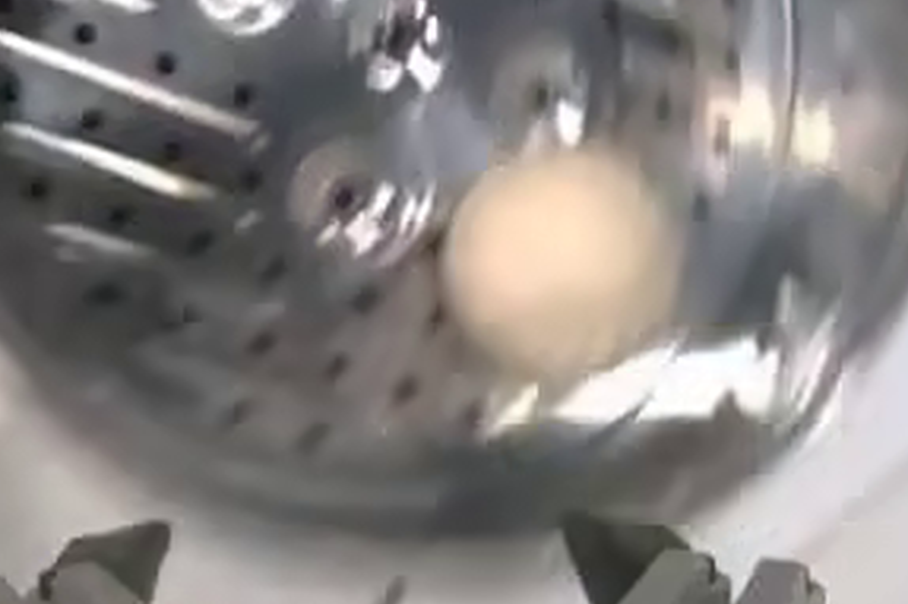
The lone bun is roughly 7.2 centimetres across.
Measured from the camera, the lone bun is 31.0 centimetres away.
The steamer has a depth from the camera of 33.3 centimetres.
